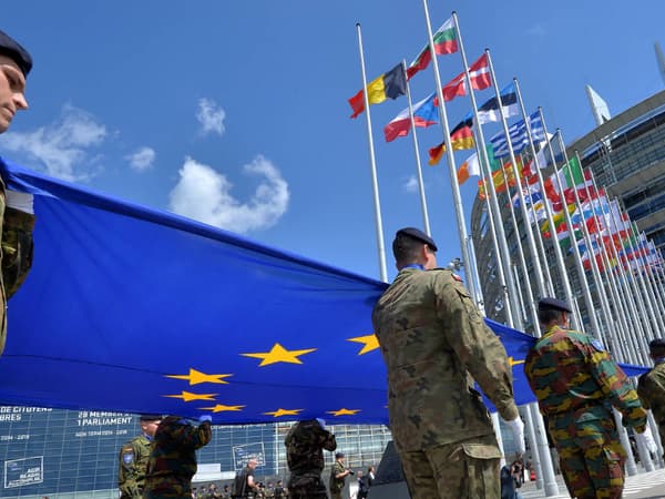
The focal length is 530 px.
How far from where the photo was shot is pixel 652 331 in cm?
3089

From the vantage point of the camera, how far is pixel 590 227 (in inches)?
873

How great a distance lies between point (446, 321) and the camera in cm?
243

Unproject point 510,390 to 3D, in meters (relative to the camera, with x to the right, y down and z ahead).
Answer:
(0.80, 0.63, 2.30)

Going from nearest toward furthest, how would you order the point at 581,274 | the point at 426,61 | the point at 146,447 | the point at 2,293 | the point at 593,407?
the point at 2,293, the point at 593,407, the point at 146,447, the point at 426,61, the point at 581,274

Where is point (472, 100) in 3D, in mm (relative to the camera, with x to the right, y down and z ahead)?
(3566, -3780, 13090)

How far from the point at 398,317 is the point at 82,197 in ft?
5.43

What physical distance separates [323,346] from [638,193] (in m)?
51.7

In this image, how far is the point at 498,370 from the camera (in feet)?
7.51

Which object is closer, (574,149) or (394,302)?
(394,302)

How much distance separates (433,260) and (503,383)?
889mm

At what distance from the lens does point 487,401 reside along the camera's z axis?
588cm

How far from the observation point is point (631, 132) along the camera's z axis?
47639 mm

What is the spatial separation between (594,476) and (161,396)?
3668 mm

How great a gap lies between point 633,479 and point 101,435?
8449cm

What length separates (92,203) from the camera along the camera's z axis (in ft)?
8.89

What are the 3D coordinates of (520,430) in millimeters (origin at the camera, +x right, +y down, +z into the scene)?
(1829, 1762, 4982)

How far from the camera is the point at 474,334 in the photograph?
235cm

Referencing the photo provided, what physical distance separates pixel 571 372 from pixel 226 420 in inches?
163

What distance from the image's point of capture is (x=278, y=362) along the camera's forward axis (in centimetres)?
461

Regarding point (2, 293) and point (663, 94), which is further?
point (663, 94)

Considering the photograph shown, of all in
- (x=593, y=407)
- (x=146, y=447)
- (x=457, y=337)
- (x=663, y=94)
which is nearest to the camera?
(x=457, y=337)
